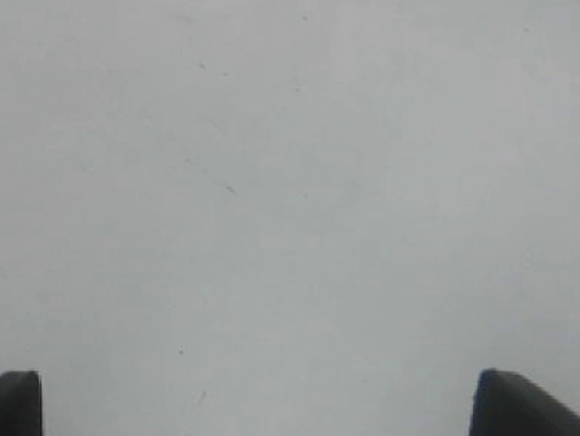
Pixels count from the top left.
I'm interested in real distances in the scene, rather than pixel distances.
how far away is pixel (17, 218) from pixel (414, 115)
approx. 0.24 m
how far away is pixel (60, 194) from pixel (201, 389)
approx. 0.13 m
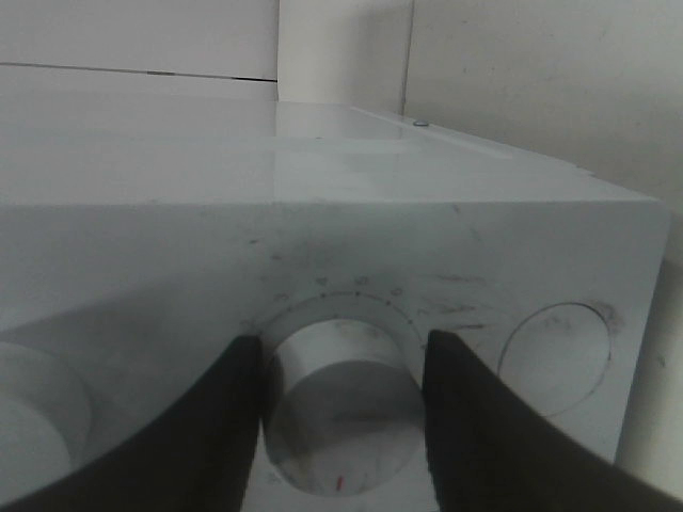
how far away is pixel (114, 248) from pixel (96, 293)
approx. 0.01 m
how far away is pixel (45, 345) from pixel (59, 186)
approx. 0.03 m
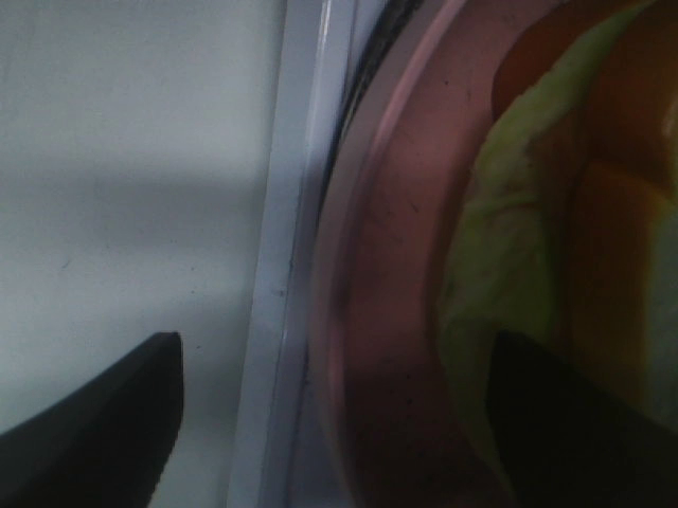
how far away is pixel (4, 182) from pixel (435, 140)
approx. 0.12 m
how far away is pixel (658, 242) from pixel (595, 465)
approx. 0.07 m
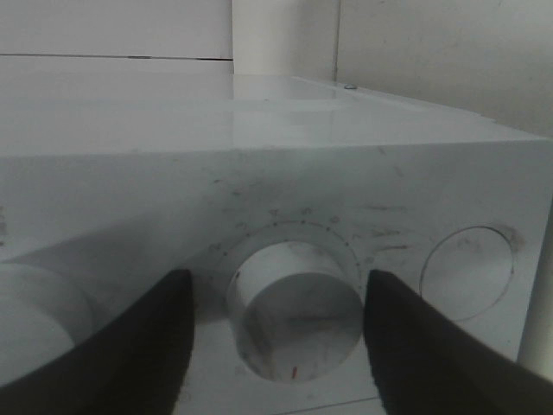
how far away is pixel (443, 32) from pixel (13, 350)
approx. 0.23 m
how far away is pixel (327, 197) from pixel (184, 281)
approx. 0.05 m
